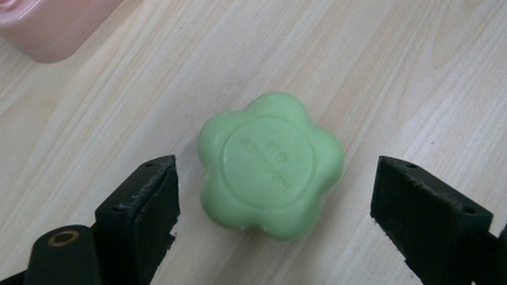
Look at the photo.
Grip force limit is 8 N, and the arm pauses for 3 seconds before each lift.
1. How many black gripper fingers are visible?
Two gripper fingers
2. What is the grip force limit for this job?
The grip force limit is 8 N.
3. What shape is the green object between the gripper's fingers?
A five-petalled flower
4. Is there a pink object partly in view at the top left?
Yes, part of a pink object shows at the top left.
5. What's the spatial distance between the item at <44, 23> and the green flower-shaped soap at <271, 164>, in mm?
137 mm
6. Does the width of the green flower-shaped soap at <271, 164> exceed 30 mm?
yes
